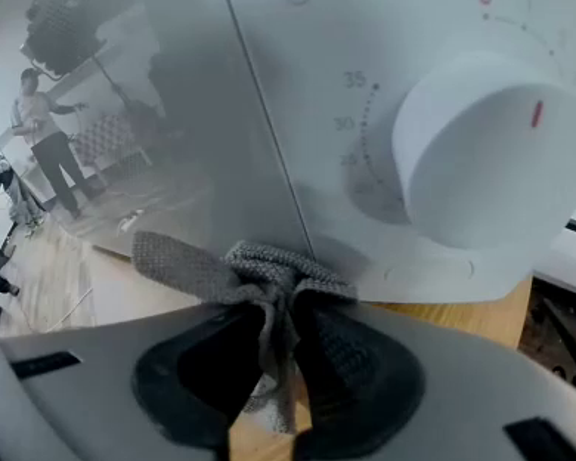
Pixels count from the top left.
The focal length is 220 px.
Along the viewing direction, how far away is the surface at (296, 362) in mm? A rough figure will do. ~117 millimetres
What is the true 3D distance from the surface at (331, 300) to the surface at (163, 271) in mm? A rough figure will do. ~76 millimetres
how far apart the surface at (278, 371) and the grey cloth located at (238, 271)
(in mm) A rough figure will do. ~60 millimetres
